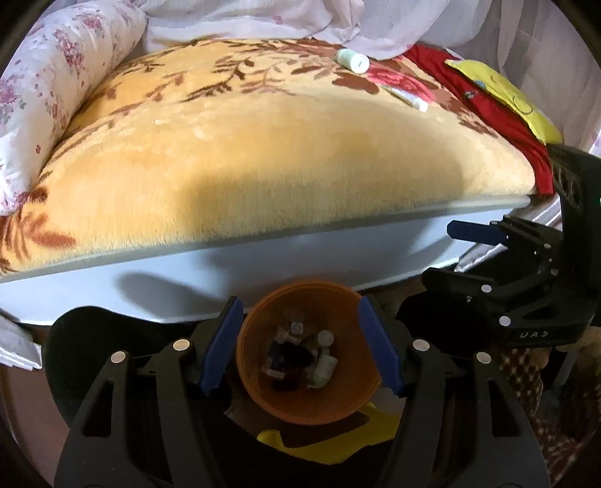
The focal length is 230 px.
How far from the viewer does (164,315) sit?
0.412 m

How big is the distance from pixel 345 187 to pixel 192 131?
0.141m

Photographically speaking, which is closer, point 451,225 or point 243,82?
point 451,225

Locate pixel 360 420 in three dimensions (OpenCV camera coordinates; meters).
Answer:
(0.117, 0.357, 0.355)

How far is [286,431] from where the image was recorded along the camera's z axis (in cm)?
38.3

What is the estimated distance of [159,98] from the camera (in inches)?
9.09

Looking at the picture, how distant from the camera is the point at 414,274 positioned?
25.05 inches

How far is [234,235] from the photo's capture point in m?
0.181

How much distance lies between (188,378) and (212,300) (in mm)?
370

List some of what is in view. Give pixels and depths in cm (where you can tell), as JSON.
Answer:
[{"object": "yellow sheet", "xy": [503, 97]}, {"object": "red cloth", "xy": [487, 113]}, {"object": "yellow blanket", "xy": [263, 150], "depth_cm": 16.6}, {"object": "thin white tube", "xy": [408, 99], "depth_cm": 31.8}, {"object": "orange bin", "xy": [263, 378], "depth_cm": 45.0}, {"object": "white-capped bottle", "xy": [351, 60], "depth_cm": 34.4}]

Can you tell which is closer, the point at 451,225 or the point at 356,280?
the point at 451,225

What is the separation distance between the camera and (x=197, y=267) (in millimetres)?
284

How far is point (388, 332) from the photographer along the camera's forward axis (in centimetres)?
8.4

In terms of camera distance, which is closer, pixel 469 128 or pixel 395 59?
pixel 469 128

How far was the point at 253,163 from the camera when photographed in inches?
6.39

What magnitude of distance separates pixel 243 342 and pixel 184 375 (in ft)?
0.898

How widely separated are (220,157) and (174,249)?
8.6 cm

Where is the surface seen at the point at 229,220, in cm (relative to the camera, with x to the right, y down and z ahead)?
(-5.6, -1.8, 16.9)
